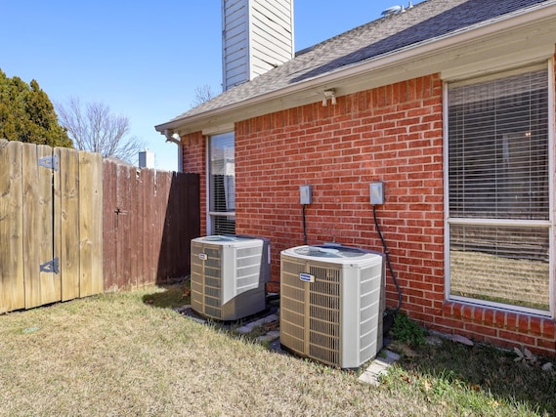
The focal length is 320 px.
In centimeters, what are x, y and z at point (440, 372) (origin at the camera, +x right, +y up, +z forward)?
(130, -132, 257)

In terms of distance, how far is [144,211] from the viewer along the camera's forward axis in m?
5.39

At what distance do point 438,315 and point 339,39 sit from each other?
550 centimetres

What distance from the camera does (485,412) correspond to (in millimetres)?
2077

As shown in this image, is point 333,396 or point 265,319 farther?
point 265,319

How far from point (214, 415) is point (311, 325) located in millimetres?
1023

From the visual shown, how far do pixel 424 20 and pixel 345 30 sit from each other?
2.81m

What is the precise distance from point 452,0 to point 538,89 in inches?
120

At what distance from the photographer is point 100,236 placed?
4864mm

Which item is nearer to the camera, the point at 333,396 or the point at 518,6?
the point at 333,396

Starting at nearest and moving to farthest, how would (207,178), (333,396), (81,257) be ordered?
(333,396)
(81,257)
(207,178)

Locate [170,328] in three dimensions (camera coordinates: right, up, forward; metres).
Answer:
(-1.17, -1.32, 3.60)

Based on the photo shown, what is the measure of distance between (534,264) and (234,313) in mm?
3073

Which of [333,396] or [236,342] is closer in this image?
[333,396]

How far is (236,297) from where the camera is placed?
3.80 meters

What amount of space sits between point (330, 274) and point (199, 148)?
13.9 ft

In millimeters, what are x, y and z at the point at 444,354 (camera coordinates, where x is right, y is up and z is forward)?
(1491, -1305, 2868)

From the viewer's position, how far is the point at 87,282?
4.72 meters

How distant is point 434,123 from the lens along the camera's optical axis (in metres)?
3.34

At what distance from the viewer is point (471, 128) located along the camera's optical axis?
3221 mm

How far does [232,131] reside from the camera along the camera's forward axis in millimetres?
5590

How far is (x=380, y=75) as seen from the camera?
3.50 meters

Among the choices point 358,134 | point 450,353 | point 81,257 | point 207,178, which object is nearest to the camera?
point 450,353
